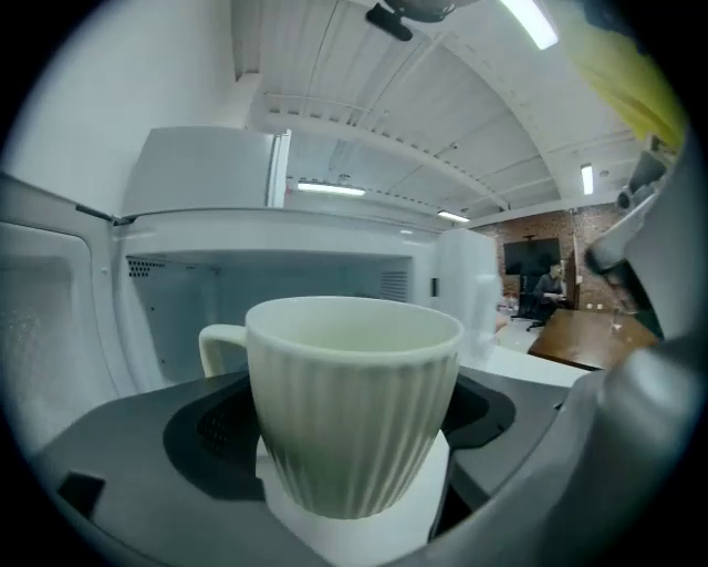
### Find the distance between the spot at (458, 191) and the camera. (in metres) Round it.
About 3.2 m.

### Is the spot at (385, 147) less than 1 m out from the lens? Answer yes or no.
No.

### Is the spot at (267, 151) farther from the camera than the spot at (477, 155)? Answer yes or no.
No.

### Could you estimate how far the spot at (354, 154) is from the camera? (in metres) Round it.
About 2.1 m.

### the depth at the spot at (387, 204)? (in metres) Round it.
About 4.0 m.

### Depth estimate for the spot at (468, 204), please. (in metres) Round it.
About 3.8 m.

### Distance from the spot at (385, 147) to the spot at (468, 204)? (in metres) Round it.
About 3.3 m.

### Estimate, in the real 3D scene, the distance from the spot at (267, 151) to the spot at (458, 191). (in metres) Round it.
About 4.2 m.

